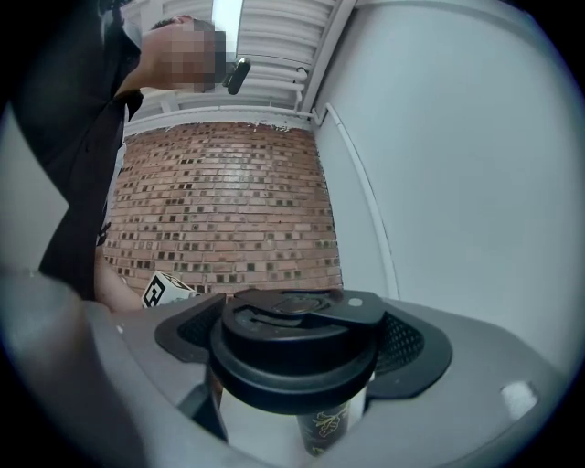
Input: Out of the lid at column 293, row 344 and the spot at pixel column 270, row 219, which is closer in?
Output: The lid at column 293, row 344.
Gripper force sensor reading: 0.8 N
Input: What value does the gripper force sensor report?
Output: 0.8 N
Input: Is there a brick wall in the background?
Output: Yes, there is.
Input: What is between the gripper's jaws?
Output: A cup with a black lid
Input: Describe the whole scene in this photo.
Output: A wide-angle view from a gripper shows a cup with a black lid between its grey jaws. A person in dark clothing with a blurred face stands on the left, near a block with a black-and-white marker pattern. Behind them are a brick wall, a plain pale wall on the right and a white ridged ceiling with a light.
